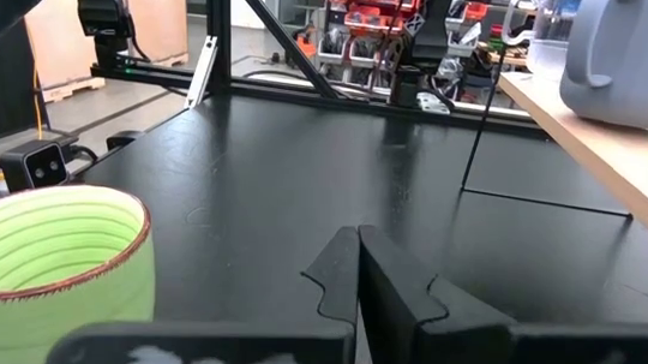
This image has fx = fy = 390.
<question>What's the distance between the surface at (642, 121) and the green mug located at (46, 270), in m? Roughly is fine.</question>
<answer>The distance is about 0.37 m.</answer>
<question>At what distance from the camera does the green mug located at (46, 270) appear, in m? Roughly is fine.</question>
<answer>Approximately 0.21 m.</answer>
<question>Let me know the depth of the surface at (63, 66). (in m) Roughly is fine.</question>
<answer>About 2.98 m from the camera.</answer>
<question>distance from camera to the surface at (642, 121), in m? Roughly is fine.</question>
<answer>The camera is 0.25 m from the surface at (642, 121).</answer>
